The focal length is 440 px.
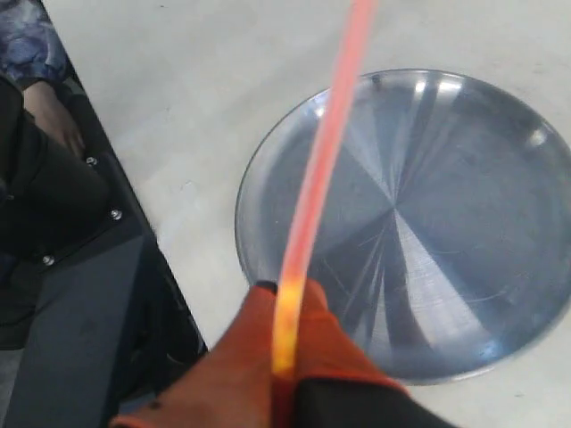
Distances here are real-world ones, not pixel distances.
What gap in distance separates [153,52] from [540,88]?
1.302ft

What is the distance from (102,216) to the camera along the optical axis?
0.379m

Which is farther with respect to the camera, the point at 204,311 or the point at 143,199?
the point at 143,199

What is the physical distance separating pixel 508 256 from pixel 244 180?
211 mm

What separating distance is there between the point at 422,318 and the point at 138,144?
0.315m

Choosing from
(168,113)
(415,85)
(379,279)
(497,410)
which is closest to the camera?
(497,410)

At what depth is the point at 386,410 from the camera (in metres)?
0.063

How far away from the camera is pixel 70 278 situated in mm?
373

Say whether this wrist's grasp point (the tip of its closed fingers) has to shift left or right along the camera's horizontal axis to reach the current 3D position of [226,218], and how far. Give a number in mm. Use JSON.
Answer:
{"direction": "left", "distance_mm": 51}

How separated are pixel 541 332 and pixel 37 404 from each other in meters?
0.367

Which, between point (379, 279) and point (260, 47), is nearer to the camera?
point (379, 279)

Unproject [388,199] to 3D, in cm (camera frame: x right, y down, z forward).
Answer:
(8.3, 0.4, 35.3)

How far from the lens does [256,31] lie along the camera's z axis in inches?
18.93

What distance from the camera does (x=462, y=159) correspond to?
1.154 ft

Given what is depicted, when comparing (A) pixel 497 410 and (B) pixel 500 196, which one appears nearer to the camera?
(A) pixel 497 410

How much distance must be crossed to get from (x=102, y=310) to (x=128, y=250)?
5.2 centimetres

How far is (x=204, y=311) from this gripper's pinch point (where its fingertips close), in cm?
24.7

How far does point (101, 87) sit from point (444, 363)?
44.5 cm

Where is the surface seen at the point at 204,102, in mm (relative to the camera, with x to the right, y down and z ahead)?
(-82, -94, 453)

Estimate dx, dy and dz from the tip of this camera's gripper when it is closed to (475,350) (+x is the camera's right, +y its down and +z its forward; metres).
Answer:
(0.125, 0.070, 0.169)

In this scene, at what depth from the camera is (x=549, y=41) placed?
38.3cm

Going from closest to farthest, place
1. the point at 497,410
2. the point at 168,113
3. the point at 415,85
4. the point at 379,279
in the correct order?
the point at 497,410 → the point at 379,279 → the point at 415,85 → the point at 168,113

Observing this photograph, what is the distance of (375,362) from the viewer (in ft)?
0.983

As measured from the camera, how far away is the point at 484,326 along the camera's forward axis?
295mm

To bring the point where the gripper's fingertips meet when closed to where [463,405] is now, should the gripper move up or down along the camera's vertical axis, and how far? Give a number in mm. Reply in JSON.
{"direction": "down", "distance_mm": 102}

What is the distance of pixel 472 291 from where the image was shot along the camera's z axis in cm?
30.7

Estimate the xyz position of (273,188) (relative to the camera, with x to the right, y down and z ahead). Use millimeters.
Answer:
(-10, -5, 375)
